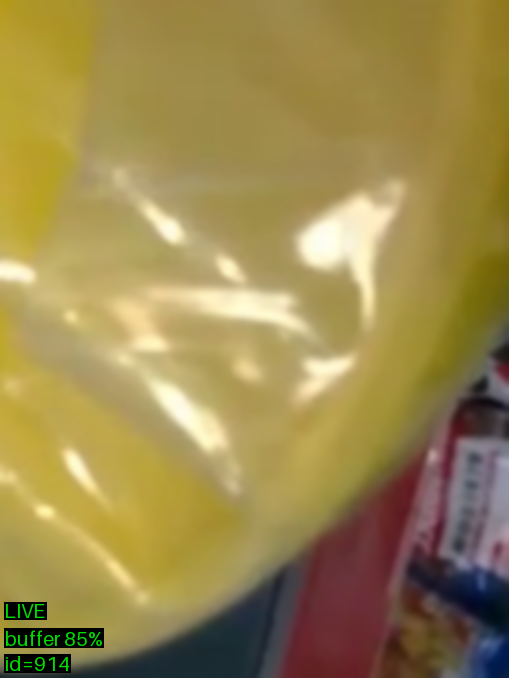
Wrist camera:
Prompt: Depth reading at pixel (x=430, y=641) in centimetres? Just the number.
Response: 90.8

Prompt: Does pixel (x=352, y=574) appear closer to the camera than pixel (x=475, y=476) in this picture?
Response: yes

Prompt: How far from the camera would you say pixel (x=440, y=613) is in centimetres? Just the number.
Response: 89.6

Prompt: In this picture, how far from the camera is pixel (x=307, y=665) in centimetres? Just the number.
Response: 45.2

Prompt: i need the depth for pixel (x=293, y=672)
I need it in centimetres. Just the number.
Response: 45.2

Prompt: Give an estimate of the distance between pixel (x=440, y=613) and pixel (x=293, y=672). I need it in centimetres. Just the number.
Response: 46.7

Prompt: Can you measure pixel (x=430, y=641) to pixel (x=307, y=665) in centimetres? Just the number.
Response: 47.9

